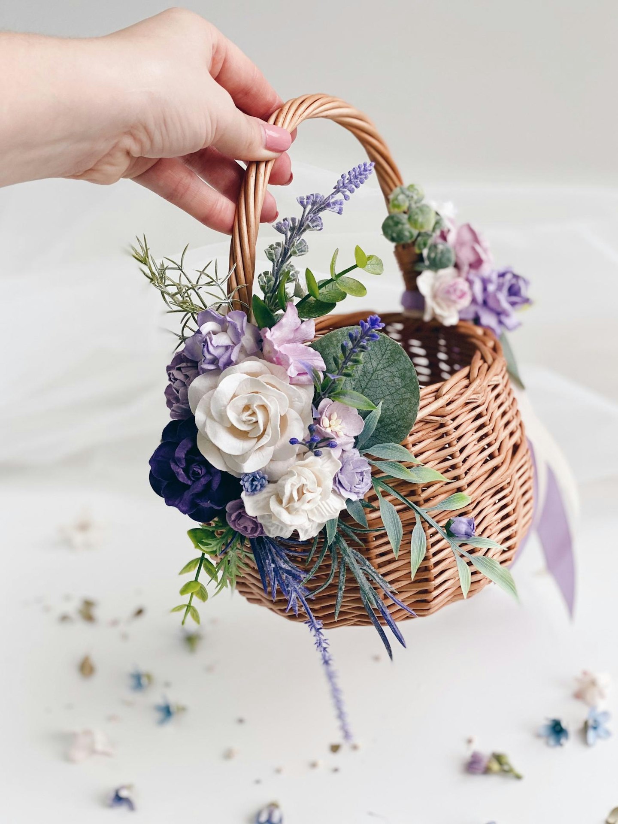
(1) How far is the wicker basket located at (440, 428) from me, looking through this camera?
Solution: Roughly 0.487 meters.
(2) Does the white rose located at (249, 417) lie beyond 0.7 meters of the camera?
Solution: No.
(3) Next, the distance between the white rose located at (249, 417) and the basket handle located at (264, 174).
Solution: ~0.116 meters
